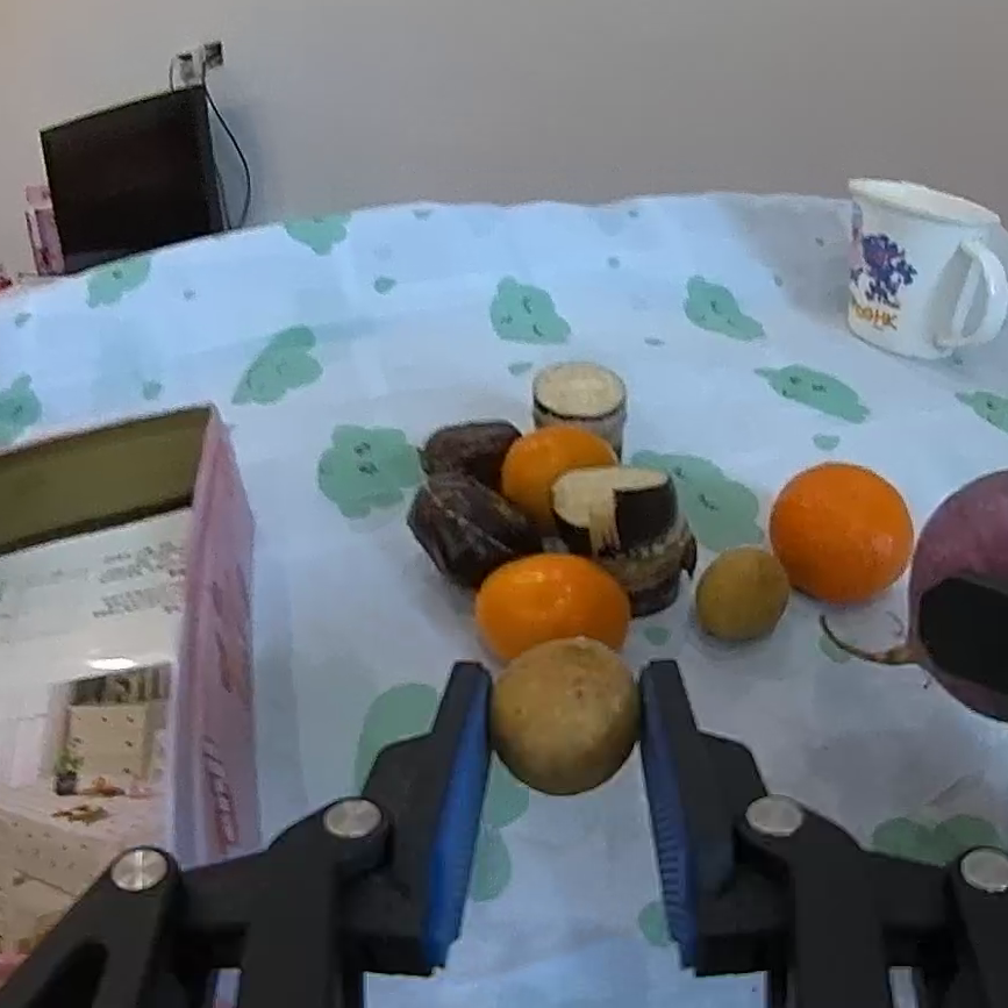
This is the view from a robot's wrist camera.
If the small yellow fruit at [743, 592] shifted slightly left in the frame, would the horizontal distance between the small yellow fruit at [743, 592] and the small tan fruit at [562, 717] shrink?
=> yes
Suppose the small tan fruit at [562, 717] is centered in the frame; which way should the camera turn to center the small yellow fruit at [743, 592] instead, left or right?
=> right
